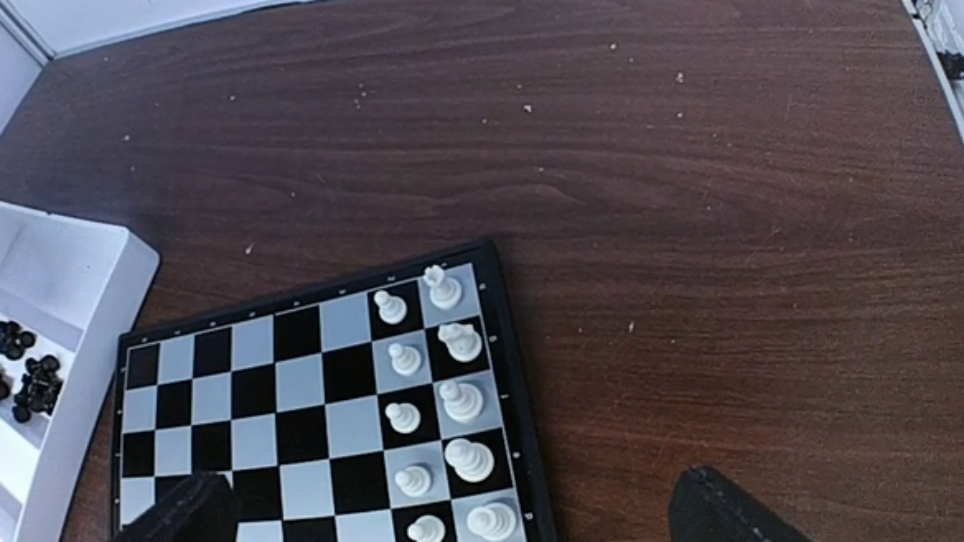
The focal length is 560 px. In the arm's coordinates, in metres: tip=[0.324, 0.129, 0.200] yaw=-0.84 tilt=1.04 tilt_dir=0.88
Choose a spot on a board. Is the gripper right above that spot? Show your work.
Board: at (266, 392)
Spot straight below the gripper: (552, 530)
Error right in the picture ≈ -0.159 m
Error up in the picture ≈ 0.081 m
Picture right, in the arm's axes = (cos(yaw), sin(yaw)) = (cos(-0.84), sin(-0.84)) = (0.667, -0.745)
Picture up, in the arm's axes = (-sin(yaw), cos(yaw)) = (0.745, 0.667)
Move = error right · picture right + error up · picture up = -0.159 · (0.667, -0.745) + 0.081 · (0.745, 0.667) = (-0.046, 0.172) m
Goal = tip + move = (0.324, 0.129) + (-0.046, 0.172) = (0.278, 0.301) m
Distance to move = √((-0.046)² + 0.172²) = 0.178 m
Lined up (within 0.02 m)? 0.178 ≥ 0.02, so no
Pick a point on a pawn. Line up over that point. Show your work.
Pawn: at (391, 307)
Spot straight below the gripper: (552, 530)
Error right in the picture ≈ -0.076 m
Error up in the picture ≈ 0.123 m
Picture right, in the arm's axes = (cos(yaw), sin(yaw)) = (cos(-0.84), sin(-0.84)) = (0.667, -0.745)
Picture up, in the arm's axes = (-sin(yaw), cos(yaw)) = (0.745, 0.667)
Move = error right · picture right + error up · picture up = -0.076 · (0.667, -0.745) + 0.123 · (0.745, 0.667) = (0.041, 0.139) m
Goal = tip + move = (0.324, 0.129) + (0.041, 0.139) = (0.365, 0.268) m
Distance to move = √(0.041² + 0.139²) = 0.145 m
Lined up already (within 0.02 m)? 0.145 ≥ 0.02, so no
